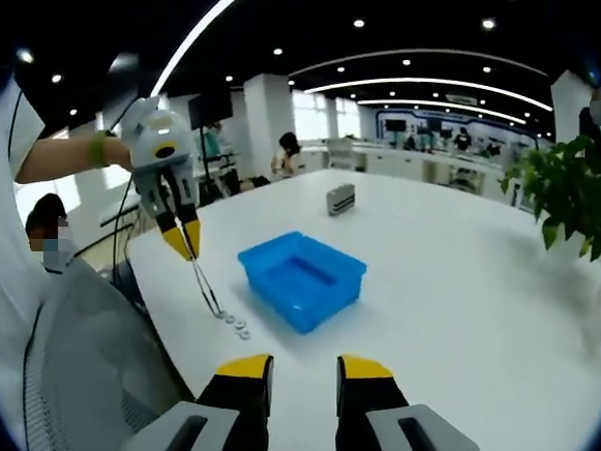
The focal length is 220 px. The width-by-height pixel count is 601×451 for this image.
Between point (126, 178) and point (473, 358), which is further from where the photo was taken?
point (126, 178)

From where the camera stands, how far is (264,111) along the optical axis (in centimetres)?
379.5

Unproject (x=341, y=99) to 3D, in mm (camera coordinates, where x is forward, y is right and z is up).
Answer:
(5824, 1229, 3884)

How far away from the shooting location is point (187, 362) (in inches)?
7.98

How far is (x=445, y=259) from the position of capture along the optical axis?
355mm

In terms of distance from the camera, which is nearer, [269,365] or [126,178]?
[269,365]

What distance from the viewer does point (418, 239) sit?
1.429 ft

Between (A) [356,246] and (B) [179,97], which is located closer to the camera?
(A) [356,246]

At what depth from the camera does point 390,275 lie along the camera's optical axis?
1.089ft

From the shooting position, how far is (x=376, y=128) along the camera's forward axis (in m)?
5.866

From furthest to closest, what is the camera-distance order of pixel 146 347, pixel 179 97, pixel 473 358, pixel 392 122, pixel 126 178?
pixel 392 122 → pixel 179 97 → pixel 126 178 → pixel 146 347 → pixel 473 358

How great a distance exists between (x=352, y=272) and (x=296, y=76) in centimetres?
529.3

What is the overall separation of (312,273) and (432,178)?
3.182 metres

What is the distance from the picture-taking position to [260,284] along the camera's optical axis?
0.296 meters

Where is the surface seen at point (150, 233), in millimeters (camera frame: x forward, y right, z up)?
(651, -536, -12)

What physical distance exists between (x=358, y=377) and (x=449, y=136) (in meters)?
5.859

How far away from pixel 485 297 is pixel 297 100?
5.894m

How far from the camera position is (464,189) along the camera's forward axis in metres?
3.385

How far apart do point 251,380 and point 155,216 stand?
22.5 centimetres

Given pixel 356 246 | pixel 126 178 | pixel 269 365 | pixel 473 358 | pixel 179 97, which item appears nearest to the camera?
pixel 269 365

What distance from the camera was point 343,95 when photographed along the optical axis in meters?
5.693

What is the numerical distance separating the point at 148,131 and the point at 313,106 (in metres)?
6.163

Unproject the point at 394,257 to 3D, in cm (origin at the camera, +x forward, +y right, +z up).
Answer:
(38.1, 17.7, -5.6)
